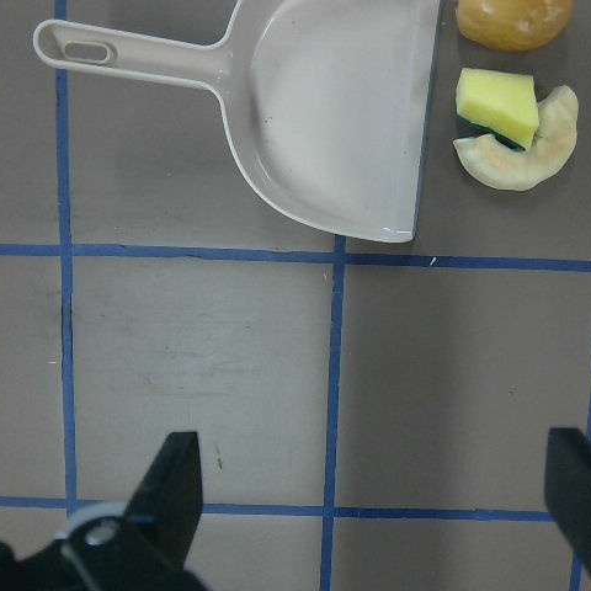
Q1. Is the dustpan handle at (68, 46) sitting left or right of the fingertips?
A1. left

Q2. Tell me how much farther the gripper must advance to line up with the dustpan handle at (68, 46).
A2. ~11.2 in

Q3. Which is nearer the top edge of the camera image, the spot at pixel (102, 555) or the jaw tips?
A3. the jaw tips

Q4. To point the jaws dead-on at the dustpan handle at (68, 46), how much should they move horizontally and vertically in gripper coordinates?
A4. left 8.1 in and up 6.3 in

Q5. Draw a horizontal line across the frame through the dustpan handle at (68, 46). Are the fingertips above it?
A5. no

